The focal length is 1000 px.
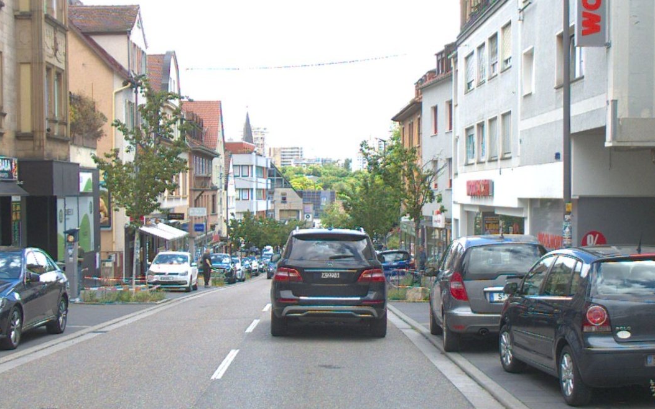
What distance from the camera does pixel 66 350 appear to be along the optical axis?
15.3m

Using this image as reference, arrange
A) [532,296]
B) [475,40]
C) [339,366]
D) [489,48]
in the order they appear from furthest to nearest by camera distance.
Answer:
[475,40], [489,48], [339,366], [532,296]

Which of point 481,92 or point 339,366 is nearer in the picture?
point 339,366

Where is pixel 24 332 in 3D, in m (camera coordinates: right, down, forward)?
(-4.60, 1.85, 15.26)

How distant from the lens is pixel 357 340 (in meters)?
16.0

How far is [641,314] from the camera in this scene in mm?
9110

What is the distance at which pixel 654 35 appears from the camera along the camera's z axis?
22217mm

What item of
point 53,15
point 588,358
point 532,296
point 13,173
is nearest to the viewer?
point 588,358

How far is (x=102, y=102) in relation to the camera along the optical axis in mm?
47341

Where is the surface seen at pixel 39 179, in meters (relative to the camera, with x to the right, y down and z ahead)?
(-8.53, -0.71, 29.88)

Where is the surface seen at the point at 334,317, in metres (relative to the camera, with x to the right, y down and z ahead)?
(0.10, 1.67, 15.45)

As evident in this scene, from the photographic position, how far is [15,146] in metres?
29.5

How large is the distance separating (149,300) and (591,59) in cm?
1386

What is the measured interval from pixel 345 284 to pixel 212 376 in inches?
173

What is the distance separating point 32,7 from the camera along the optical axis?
2996 centimetres

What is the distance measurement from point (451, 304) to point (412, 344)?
1.72 m

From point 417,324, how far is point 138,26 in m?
36.0

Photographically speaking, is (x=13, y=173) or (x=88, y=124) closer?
(x=13, y=173)

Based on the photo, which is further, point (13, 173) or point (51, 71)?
point (51, 71)

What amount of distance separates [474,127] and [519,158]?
919 centimetres

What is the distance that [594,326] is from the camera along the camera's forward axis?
9110mm

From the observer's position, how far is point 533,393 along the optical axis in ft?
33.8

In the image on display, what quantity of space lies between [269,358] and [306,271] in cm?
239
